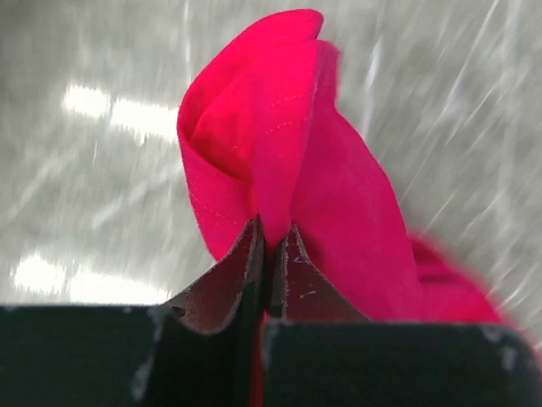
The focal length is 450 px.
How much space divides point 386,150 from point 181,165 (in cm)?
14.1

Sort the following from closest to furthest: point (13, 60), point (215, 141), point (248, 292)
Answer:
point (248, 292) → point (215, 141) → point (13, 60)

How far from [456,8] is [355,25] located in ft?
0.24

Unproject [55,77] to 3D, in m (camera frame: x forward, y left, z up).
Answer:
(0.288, 0.139, 0.081)

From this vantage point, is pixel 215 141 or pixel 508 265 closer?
pixel 215 141

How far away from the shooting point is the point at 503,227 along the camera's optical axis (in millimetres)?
316

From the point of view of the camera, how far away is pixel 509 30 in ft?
0.99

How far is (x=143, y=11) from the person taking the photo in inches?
11.29

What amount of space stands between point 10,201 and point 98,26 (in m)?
0.13

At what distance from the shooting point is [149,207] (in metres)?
0.30

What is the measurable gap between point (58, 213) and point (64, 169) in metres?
0.03

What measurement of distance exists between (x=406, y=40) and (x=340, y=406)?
31.0 cm

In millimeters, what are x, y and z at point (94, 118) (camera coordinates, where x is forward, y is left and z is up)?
(292, 114, 55)

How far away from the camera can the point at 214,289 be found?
0.09 meters

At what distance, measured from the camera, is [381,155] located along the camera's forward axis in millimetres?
305

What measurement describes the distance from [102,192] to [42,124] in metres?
0.06

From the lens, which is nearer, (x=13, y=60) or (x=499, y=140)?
(x=13, y=60)

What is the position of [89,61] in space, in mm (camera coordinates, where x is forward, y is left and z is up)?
(288, 118, 92)

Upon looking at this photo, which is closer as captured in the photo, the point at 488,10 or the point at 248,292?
the point at 248,292

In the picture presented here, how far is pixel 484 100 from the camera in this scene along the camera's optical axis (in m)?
0.31

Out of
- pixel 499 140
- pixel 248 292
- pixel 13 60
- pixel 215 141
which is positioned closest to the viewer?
pixel 248 292

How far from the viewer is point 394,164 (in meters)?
0.31

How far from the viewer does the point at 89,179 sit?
29.6 centimetres
